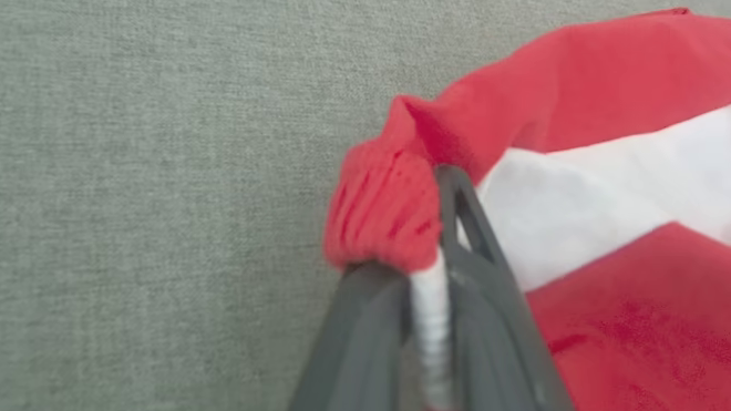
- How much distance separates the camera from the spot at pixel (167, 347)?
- It's roughly 12.6 centimeters from the lens.
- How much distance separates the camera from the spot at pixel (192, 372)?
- It's roughly 12.5 centimeters from the lens.
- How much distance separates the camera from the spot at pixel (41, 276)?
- It's roughly 12.2 centimeters from the lens.
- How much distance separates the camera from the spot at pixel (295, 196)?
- It's roughly 15.0 centimeters from the lens.
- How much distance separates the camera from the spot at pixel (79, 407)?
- It's roughly 11.6 centimeters from the lens.
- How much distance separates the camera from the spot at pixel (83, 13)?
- It's roughly 15.2 centimeters from the lens.
